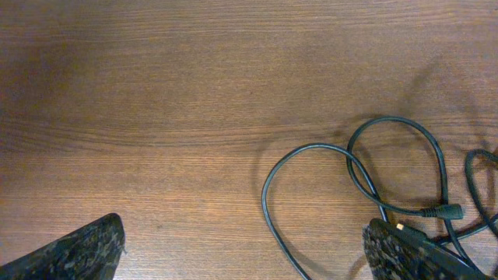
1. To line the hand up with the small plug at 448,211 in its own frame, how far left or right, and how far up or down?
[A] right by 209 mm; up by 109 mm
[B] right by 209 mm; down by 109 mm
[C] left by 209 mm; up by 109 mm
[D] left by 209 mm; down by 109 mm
[B]
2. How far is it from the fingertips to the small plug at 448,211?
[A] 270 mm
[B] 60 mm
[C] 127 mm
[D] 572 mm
[A]
